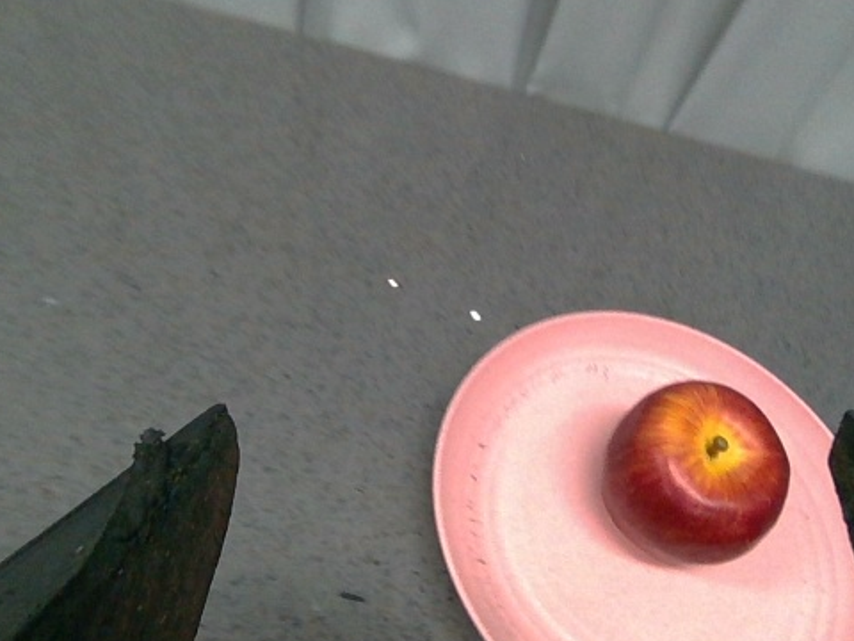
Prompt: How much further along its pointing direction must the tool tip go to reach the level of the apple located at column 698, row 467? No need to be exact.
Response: approx. 14 cm

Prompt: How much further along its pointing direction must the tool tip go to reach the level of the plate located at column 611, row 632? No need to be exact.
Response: approx. 12 cm

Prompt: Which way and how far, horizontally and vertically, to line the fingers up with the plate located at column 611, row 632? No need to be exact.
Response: right 6 cm / down 22 cm

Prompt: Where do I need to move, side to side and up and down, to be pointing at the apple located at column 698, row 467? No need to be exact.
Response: right 9 cm / down 14 cm

